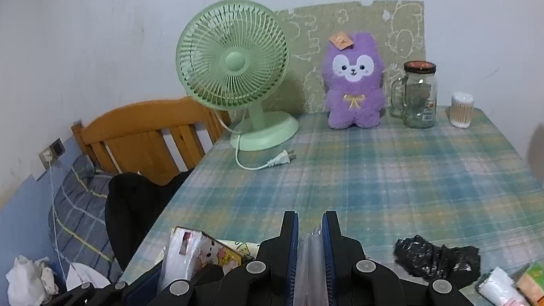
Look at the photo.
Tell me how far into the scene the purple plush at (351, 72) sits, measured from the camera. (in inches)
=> 19.8 inches.
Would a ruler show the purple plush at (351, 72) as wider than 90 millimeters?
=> Yes.
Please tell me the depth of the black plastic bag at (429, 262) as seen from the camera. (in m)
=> 0.230 meters.
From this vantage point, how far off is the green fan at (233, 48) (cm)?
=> 38.4 centimeters.
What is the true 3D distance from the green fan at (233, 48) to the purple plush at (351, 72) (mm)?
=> 251 millimeters.
